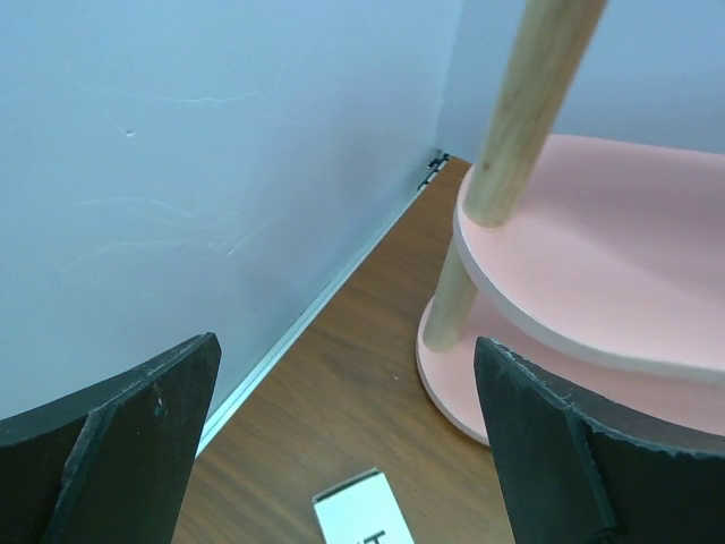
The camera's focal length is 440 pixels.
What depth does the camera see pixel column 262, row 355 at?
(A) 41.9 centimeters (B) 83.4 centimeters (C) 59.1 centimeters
(A) 41.9 centimeters
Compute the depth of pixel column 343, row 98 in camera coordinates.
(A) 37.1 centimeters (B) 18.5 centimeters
(A) 37.1 centimeters
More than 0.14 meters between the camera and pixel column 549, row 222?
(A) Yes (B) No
(A) Yes
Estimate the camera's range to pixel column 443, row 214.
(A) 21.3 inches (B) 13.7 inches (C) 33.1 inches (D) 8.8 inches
(A) 21.3 inches
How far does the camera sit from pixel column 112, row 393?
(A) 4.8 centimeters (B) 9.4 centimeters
(B) 9.4 centimeters
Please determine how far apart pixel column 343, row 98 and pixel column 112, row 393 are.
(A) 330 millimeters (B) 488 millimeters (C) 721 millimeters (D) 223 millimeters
(A) 330 millimeters
